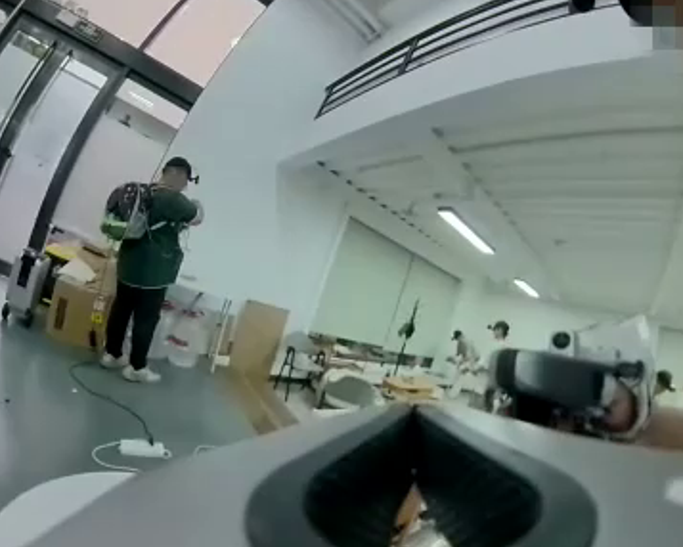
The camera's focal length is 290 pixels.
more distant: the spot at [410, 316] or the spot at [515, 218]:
The spot at [410, 316]
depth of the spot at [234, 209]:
10.9 feet
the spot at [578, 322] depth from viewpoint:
12.6 feet
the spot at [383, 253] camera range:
15.8 feet
